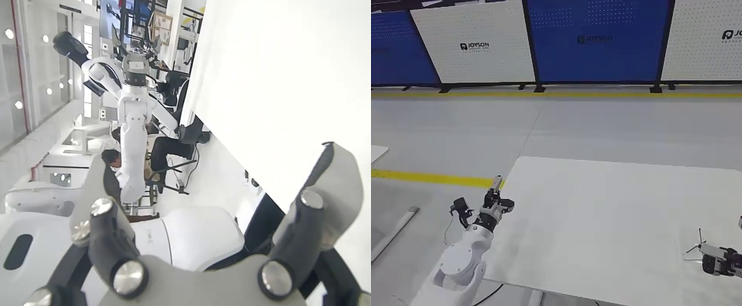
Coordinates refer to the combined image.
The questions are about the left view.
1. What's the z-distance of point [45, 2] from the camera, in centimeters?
Looks like 488.5 centimeters.
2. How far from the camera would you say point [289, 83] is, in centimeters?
Roughly 25.7 centimeters from the viewpoint.
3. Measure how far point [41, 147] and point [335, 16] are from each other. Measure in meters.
About 6.335 meters.
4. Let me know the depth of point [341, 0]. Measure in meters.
0.189 meters, roughly.
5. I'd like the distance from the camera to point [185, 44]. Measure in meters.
The depth is 2.837 meters.
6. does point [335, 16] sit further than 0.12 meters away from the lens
yes
